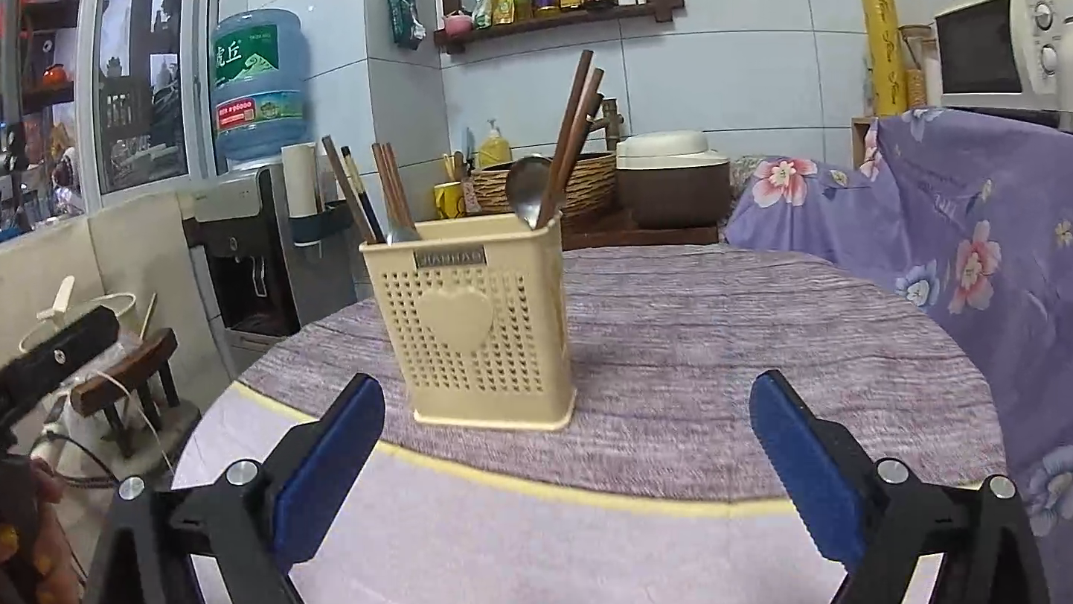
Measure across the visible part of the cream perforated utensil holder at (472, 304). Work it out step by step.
Physical size ≈ 16.6 cm
Edge pixels: (458, 219), (477, 426)
Apparent size = √((477 − 458)² + (426 − 219)²) = 208 px
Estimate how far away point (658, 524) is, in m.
0.222
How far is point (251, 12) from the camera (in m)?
0.824
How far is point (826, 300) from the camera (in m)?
0.457
